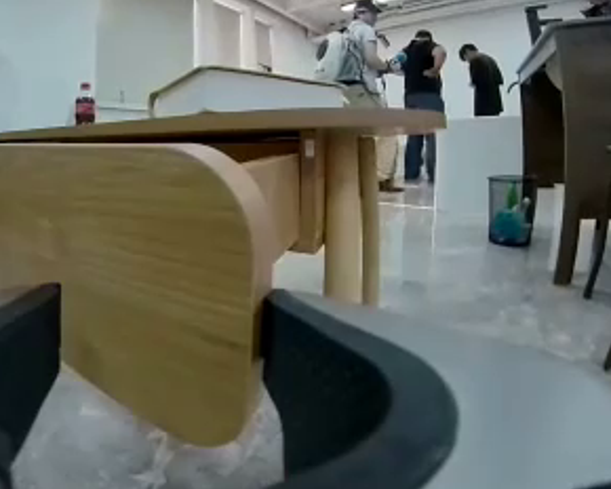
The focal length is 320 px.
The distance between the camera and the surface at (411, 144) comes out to 3.97 metres.
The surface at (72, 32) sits 1.84 metres from the camera.
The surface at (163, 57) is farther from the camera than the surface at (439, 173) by 0.74 metres.
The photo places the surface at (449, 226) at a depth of 1.85 metres.
